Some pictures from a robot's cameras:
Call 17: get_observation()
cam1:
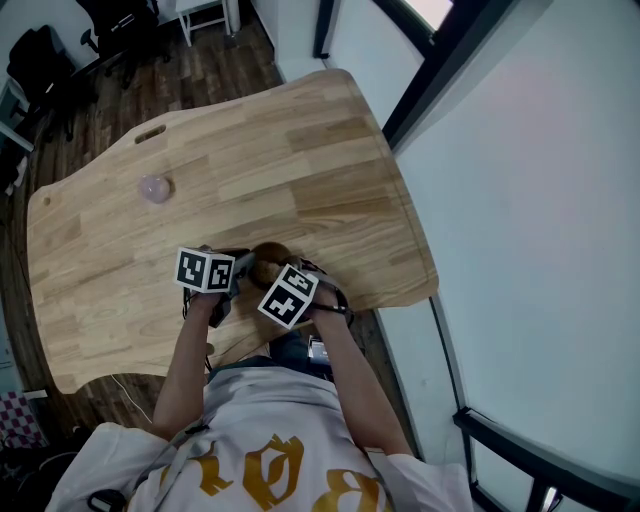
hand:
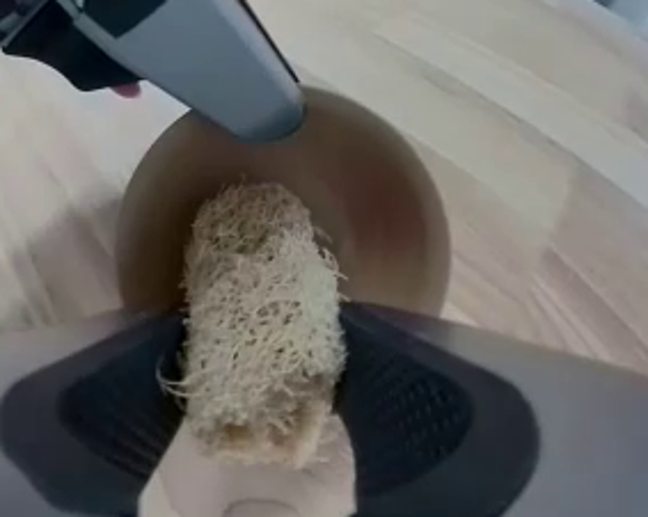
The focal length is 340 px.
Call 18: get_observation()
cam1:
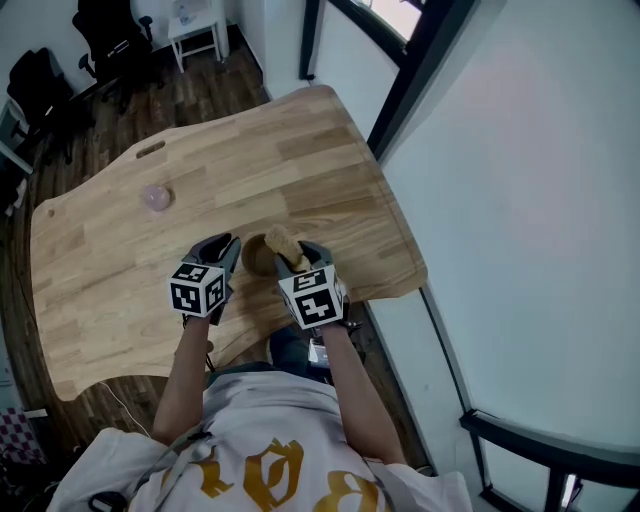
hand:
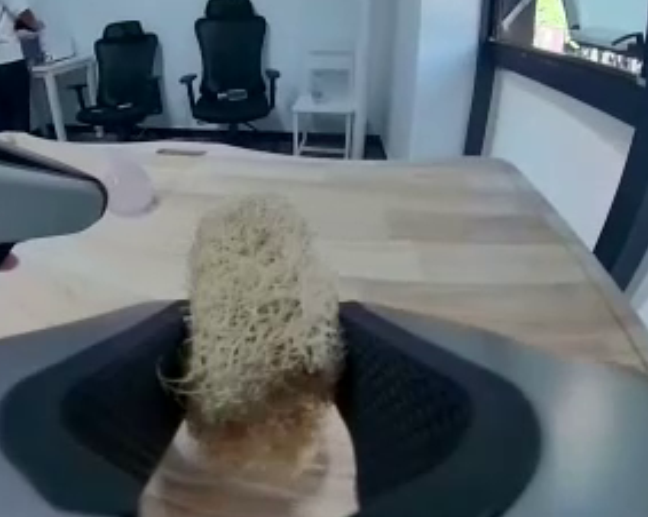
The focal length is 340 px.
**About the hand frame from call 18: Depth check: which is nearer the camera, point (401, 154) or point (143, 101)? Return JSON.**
{"result": "point (401, 154)"}

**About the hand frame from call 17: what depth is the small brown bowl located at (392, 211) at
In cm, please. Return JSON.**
{"result_cm": 12.9}

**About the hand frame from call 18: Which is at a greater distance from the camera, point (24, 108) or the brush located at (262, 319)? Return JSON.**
{"result": "point (24, 108)"}

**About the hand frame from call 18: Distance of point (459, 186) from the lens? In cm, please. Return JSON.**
{"result_cm": 58.0}

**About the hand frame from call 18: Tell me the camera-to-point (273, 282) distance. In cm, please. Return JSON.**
{"result_cm": 10.4}

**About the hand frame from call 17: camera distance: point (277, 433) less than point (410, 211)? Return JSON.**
{"result": true}

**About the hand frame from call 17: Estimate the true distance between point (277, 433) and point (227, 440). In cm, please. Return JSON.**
{"result_cm": 1.4}

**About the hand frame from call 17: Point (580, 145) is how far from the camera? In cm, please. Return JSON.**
{"result_cm": 23.1}

